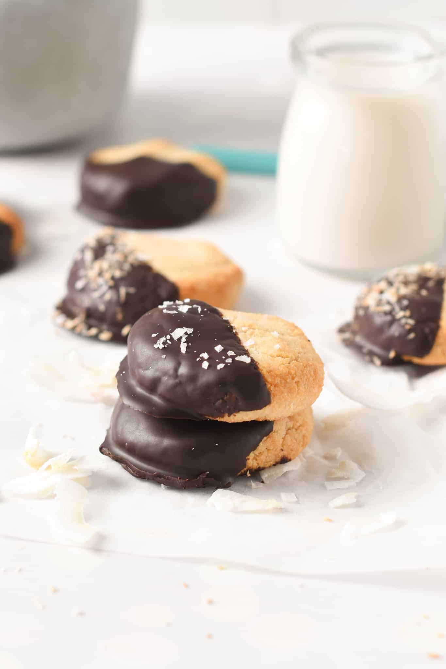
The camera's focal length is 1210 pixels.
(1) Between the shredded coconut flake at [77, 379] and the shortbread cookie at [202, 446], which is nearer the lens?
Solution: The shortbread cookie
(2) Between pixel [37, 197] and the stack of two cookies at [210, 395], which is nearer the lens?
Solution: The stack of two cookies at [210, 395]
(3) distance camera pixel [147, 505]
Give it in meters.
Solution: 0.309 meters
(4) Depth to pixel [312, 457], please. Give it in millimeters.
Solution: 326 millimeters
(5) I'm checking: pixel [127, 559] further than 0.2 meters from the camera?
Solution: Yes
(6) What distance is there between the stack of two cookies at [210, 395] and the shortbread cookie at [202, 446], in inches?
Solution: 0.6 inches
